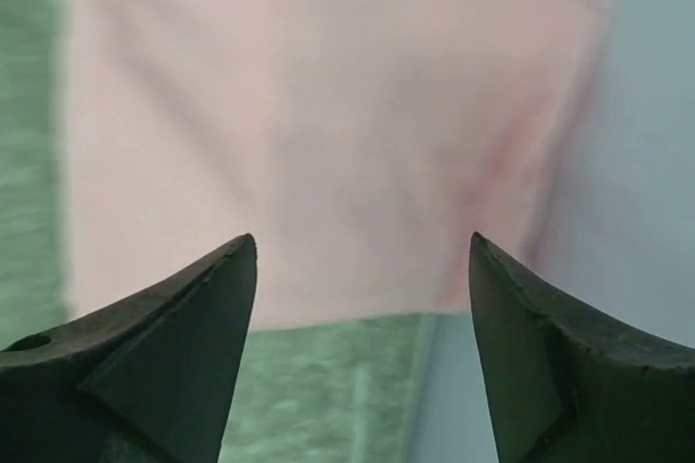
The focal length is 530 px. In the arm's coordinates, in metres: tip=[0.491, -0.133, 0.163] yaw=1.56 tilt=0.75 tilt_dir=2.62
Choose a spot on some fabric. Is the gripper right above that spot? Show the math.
Fabric: pixel (355, 104)
Spot straight below the gripper: (269, 169)
Error right in the image: about 0.044 m
Error up in the image: about 0.029 m
Image right, in the arm's axes = (cos(yaw), sin(yaw)) = (cos(1.56), sin(1.56)) = (0.011, 1.000)
Image up, in the arm's axes = (-sin(yaw), cos(yaw)) = (-1.000, 0.011)
Move = error right * image right + error up * image up = 0.044 * (0.011, 1.000) + 0.029 * (-1.000, 0.011) = (-0.029, 0.044) m
Target = tip + move = (0.491, -0.133) + (-0.029, 0.044) = (0.462, -0.089) m
Distance to move = sqrt((-0.029)^2 + 0.044^2) = 0.053 m
Lined up (within 0.02 m)? 0.053 >= 0.02, so no
